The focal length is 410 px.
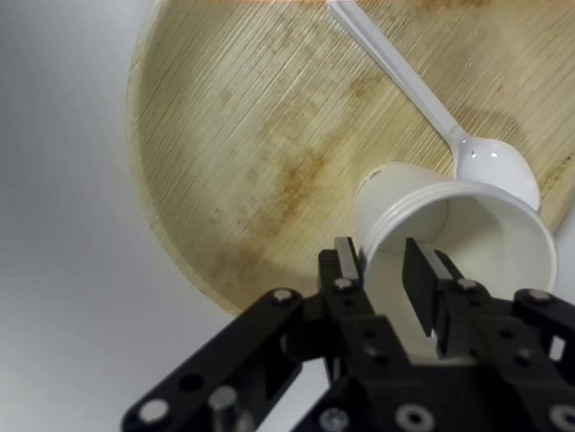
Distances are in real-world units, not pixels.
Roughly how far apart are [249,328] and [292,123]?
159 millimetres

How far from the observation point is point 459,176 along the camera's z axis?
0.24 m

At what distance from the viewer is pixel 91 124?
0.896ft

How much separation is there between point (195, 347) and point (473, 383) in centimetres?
26.3

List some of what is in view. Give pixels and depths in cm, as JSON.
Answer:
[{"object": "cream-white cup", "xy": [486, 240], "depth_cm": 20.6}, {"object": "round tan plate", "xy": [246, 150], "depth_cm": 24.5}, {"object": "white plastic spoon", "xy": [434, 110], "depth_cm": 22.8}]

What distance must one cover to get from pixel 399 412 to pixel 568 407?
2.9 cm

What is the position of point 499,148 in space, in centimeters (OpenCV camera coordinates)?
(12.2, -3.9, 23.2)

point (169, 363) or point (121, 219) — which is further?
point (169, 363)

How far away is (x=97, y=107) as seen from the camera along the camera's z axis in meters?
0.27

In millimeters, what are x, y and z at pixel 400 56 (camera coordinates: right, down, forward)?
(62, -88, 224)

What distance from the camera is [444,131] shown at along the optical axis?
0.759 ft

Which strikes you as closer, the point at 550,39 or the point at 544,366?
the point at 544,366

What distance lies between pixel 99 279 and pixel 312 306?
0.753ft

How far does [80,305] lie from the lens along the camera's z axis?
0.31 meters

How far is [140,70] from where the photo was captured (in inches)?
8.35

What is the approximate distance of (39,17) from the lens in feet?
0.84

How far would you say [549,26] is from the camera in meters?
0.20

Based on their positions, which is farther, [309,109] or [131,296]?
[131,296]
